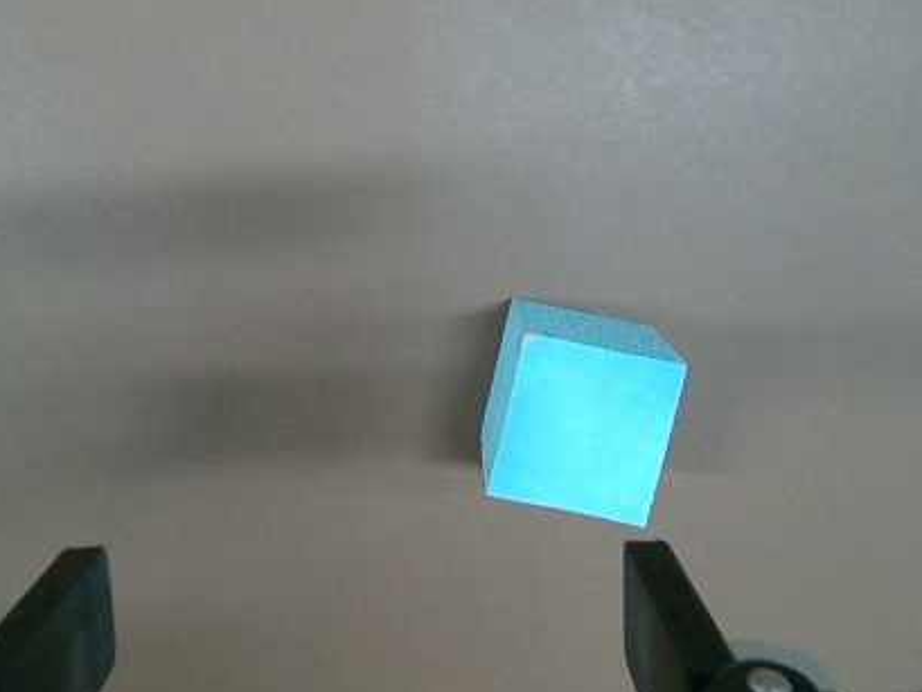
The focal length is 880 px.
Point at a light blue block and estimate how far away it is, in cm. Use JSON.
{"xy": [584, 397], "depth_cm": 30.3}
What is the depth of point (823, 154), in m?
0.344
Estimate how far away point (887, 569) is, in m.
0.366
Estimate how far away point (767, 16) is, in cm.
33.8
